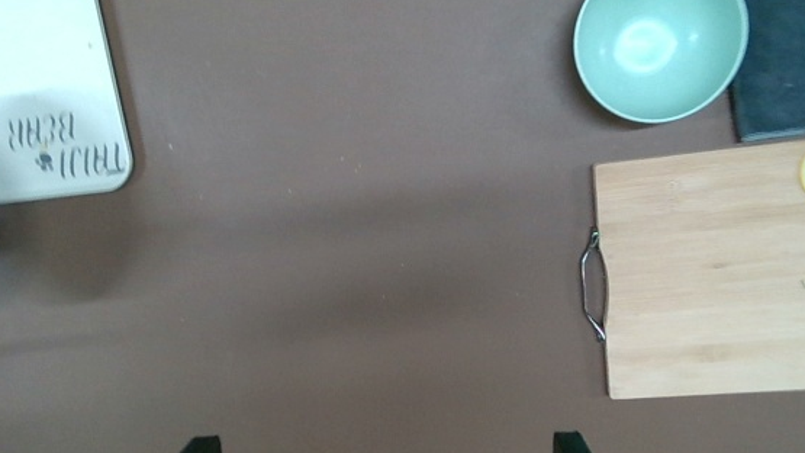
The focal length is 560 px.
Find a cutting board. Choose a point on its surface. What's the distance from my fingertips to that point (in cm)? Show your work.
Where the fingertips would meet: pixel (389, 442), depth ≈ 16.4 cm
Cutting board: pixel (744, 279), depth ≈ 52.1 cm
Forward = object depth - fingertip depth = 52.1 - 16.4 = 35.7 cm
Right of the fingertips ≈ 30.8 cm
Down from the fingertips ≈ -2.1 cm
Straight-line distance = √(forward² + right² + down²) = √(35.7² + 30.8² + (-2.1)²) = 47.2 cm
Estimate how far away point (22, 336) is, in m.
0.647
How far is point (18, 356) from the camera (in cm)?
65.4
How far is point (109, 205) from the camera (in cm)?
59.9
